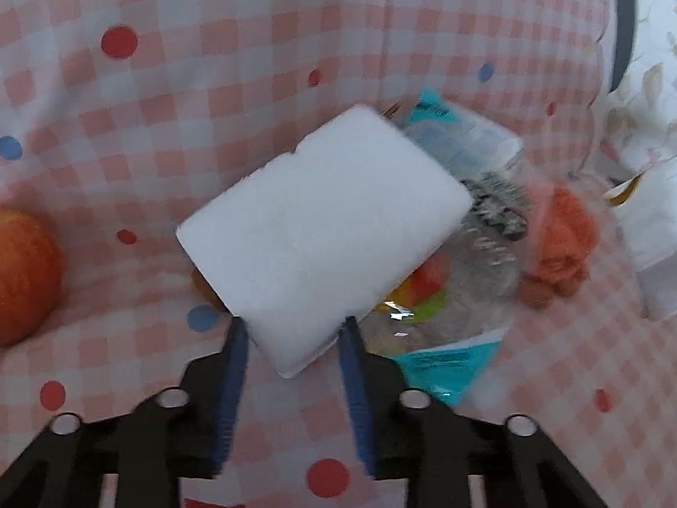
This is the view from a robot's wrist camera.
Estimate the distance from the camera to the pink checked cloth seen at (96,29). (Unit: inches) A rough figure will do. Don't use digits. Four inches.
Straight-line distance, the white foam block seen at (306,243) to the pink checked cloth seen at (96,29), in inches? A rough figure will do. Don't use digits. Five inches.
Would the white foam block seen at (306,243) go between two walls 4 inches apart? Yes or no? Yes.
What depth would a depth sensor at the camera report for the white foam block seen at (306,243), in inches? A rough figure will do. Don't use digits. Five inches.
